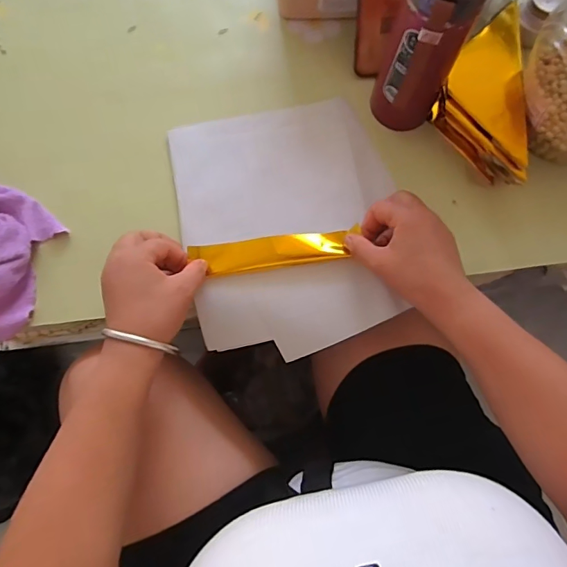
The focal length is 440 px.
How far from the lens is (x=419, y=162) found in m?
0.472

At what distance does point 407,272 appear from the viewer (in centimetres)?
37.0

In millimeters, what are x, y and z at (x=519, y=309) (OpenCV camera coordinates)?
(566, 58, 1044)

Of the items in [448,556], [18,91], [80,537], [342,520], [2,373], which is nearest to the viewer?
[448,556]

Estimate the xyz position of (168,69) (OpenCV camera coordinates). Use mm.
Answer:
(-135, -254, 511)

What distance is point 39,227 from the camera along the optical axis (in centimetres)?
45.9

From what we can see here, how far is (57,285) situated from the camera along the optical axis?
46.1cm

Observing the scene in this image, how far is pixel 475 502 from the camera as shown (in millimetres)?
291

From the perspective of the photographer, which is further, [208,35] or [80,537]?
[208,35]

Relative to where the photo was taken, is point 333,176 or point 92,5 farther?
point 92,5

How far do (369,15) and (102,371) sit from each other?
42.6 cm

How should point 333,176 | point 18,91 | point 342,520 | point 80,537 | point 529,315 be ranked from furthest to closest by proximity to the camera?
point 529,315 → point 18,91 → point 333,176 → point 80,537 → point 342,520

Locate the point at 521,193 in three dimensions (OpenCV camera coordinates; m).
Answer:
(0.254, -0.097, 0.457)

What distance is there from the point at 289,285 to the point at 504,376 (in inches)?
8.31

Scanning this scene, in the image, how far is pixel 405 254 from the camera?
37.5 centimetres

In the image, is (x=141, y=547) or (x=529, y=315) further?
(x=529, y=315)

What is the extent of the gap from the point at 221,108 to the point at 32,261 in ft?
0.862

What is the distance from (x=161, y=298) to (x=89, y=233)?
163 millimetres

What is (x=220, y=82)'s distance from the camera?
0.510 m

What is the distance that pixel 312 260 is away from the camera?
446 millimetres

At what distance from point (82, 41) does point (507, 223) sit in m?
0.529

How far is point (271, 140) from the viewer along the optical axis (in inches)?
18.40

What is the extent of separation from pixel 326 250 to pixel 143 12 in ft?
1.212
